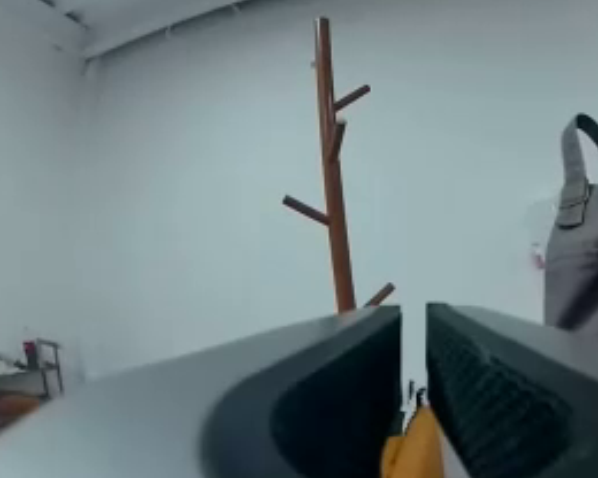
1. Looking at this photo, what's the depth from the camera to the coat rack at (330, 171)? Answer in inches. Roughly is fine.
around 24 in
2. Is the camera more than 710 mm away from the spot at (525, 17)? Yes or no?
yes
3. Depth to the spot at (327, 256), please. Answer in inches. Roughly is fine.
around 65 in
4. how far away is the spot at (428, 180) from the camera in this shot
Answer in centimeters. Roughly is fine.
around 142 cm
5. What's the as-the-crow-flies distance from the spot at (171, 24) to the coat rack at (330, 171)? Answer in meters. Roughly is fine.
around 2.06 m
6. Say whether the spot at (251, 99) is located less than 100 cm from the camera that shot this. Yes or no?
no
